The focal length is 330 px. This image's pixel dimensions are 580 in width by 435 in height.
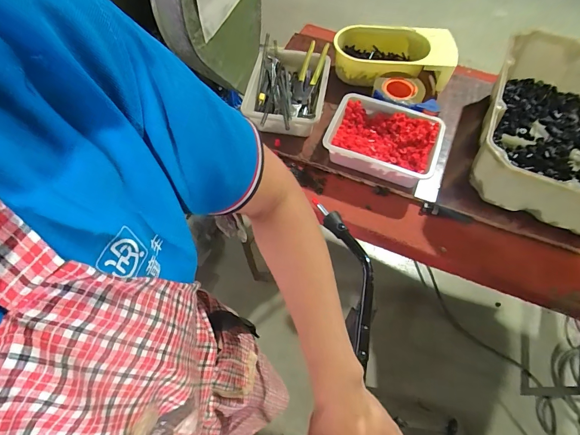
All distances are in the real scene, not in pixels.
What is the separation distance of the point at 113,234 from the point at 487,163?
2.223ft

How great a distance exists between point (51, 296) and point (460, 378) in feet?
4.872

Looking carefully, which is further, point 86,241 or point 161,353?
point 161,353

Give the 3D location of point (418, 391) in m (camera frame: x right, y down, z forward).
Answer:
(0.493, 0.666, 1.277)

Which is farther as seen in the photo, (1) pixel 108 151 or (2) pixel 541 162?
(2) pixel 541 162

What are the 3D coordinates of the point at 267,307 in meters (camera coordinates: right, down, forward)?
(-0.095, 0.374, 1.382)

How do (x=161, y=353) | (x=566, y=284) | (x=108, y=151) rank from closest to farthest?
(x=108, y=151)
(x=161, y=353)
(x=566, y=284)

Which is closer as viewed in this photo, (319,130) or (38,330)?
(38,330)

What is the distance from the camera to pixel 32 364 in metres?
0.147

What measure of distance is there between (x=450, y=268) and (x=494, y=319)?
0.974 m

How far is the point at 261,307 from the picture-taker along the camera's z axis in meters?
1.389

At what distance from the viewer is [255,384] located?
0.542 metres

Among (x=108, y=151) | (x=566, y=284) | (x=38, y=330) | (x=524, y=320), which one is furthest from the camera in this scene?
(x=524, y=320)

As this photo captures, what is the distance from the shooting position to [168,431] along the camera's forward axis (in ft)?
0.916

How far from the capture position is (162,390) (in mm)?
242

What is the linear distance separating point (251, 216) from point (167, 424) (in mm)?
203

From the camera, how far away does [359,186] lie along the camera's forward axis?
0.748 m

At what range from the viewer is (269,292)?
1.395 m

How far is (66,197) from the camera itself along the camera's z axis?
16.0 centimetres

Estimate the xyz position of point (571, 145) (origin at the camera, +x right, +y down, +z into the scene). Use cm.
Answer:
(62.3, -15.9, 74.1)

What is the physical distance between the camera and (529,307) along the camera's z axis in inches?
53.39

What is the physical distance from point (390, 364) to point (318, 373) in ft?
3.713

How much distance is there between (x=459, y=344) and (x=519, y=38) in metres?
1.083
